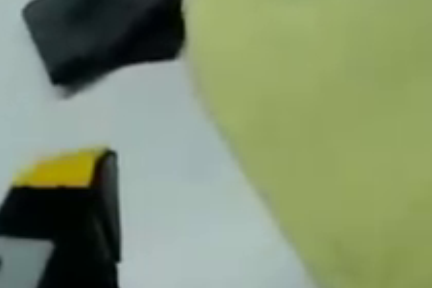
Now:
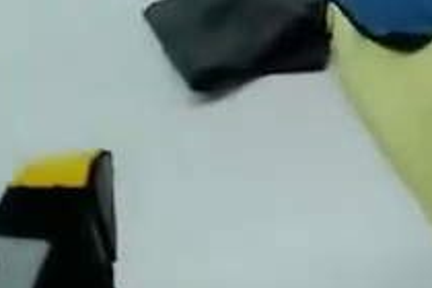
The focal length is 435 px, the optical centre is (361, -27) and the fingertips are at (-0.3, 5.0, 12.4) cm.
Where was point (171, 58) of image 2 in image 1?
[41, 54]
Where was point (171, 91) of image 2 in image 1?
[38, 87]
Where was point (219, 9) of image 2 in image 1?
[83, 4]
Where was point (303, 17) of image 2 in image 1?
[158, 7]
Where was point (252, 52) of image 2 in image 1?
[107, 45]
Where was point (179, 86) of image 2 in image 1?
[45, 82]
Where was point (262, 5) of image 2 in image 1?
out of view
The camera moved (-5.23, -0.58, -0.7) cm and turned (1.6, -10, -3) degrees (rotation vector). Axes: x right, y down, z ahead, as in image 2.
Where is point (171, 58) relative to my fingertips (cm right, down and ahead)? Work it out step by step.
Match in image 1: (41, 54)
Lens distortion: too large to triangulate
Depth: about 28.5 cm
Right of the camera: about -13.5 cm
Down from the camera: about 6.1 cm
From the fingertips = (right, down, depth) - fingertips = (-13.5, 6.1, 28.5) - (-0.3, 5.0, 12.4) = (-13.2, 1.1, 16.1) cm
Between the fingers? no
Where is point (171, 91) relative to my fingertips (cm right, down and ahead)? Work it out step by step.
Match in image 1: (38, 87)
Lens distortion: too large to triangulate
Depth: about 26.8 cm
Right of the camera: about -12.9 cm
Down from the camera: about 8.1 cm
From the fingertips = (right, down, depth) - fingertips = (-12.9, 8.1, 26.8) - (-0.3, 5.0, 12.4) = (-12.6, 3.1, 14.4) cm
Between the fingers? no
